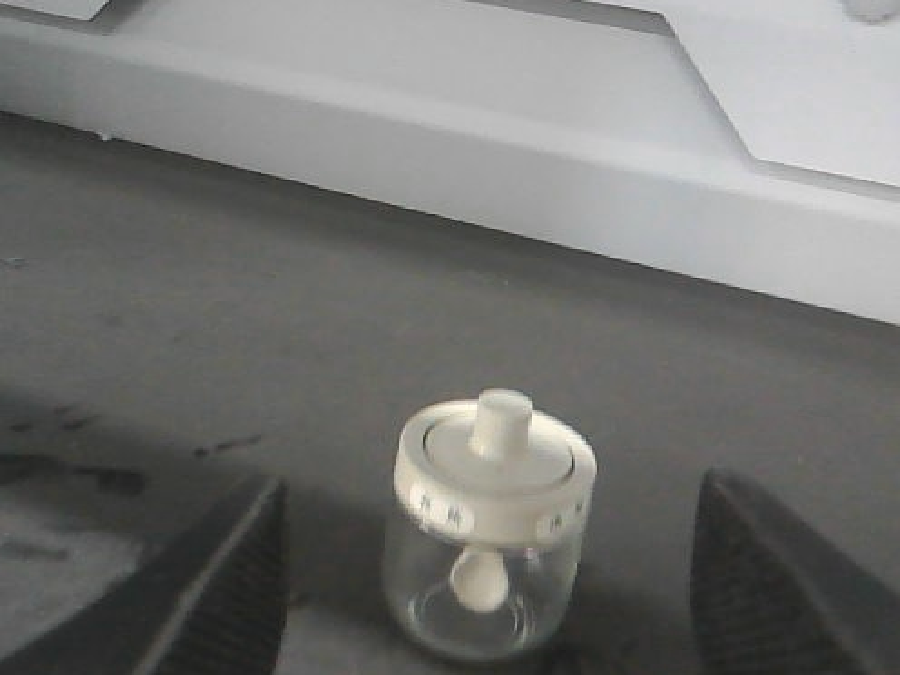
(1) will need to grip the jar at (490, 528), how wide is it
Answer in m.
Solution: 0.077 metres
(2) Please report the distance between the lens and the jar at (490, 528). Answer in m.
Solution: 0.330 metres
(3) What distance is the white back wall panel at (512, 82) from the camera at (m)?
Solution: 0.882 metres
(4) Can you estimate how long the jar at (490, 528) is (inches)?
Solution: 4.4 inches
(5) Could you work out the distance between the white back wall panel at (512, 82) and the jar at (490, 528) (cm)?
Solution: 63.3 centimetres
